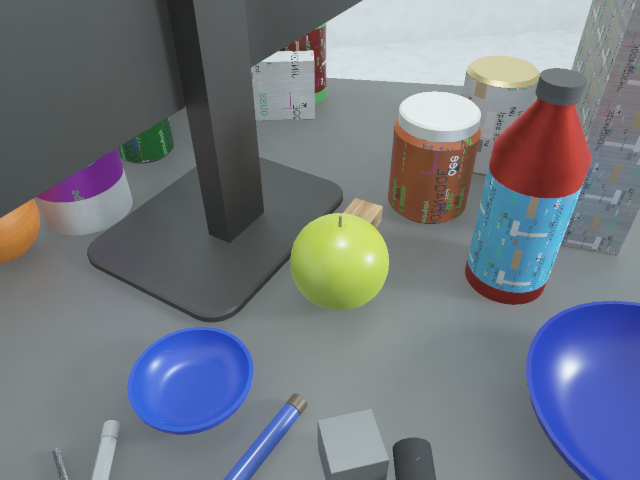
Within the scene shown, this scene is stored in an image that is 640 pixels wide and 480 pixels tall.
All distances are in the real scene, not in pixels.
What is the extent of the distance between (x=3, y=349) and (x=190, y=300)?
0.148m

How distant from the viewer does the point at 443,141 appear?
482 millimetres

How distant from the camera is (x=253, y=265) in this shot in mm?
488

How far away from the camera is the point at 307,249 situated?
423 mm

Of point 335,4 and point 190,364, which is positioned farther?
point 335,4

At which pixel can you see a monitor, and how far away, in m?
(128, 86), 0.380 m

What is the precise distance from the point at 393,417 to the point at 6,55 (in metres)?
0.328

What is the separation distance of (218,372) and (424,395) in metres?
0.152

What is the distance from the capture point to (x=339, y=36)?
9.940 ft

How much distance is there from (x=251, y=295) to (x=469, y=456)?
211 mm

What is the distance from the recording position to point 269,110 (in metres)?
0.699

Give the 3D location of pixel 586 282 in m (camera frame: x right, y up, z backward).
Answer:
(0.234, -0.037, -0.483)

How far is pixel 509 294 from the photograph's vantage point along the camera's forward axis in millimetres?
457

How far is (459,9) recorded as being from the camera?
3.054 metres

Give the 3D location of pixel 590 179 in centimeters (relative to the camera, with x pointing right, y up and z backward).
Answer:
(23.1, 5.2, -46.8)

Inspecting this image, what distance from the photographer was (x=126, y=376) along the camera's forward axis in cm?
41.2

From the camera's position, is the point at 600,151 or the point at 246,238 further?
the point at 246,238

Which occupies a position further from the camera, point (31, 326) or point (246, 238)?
point (246, 238)

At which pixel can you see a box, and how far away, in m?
[284,86], 0.678 m
